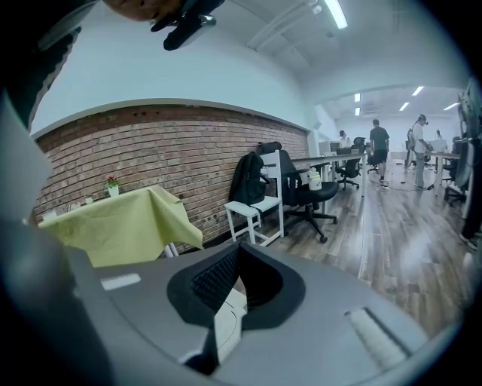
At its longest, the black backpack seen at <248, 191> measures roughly 47cm.
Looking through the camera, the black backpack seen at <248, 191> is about 98cm away.
